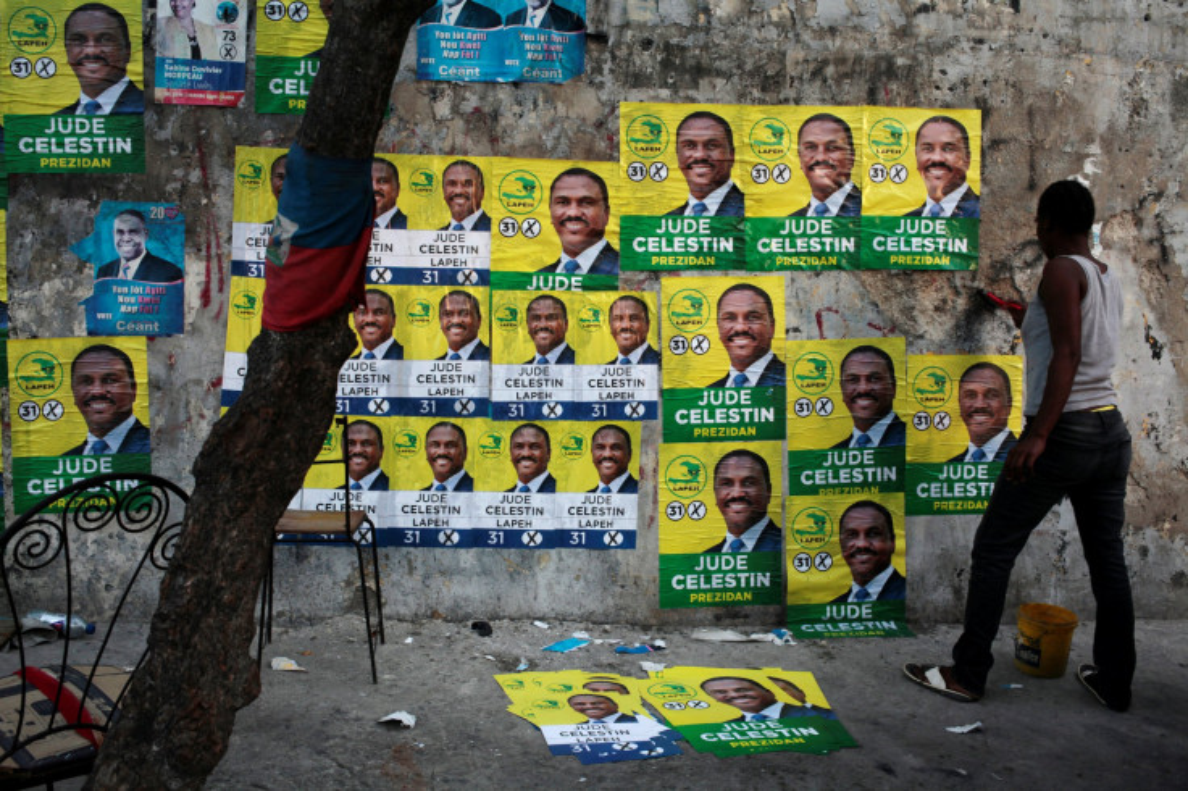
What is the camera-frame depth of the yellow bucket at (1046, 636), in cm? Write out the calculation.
Edge pixels: (1046, 603), (1046, 678)
True size parallel to the image plane ≈ 34.5 cm
Apparent size = 678 - 603 = 75 px
Focal length ≈ 960 px
Distance = focal length * true size / apparent size = 960 * 34.5 / 75 = 441.6 cm
